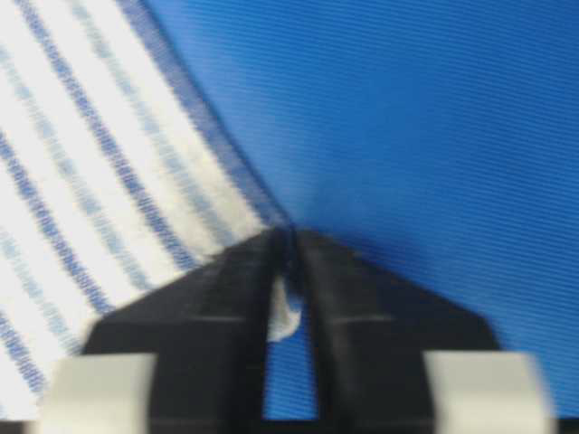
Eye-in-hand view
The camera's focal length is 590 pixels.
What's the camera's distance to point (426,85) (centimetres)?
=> 16.1 centimetres
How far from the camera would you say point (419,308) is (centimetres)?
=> 10.6 centimetres
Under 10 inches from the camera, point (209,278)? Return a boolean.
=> true
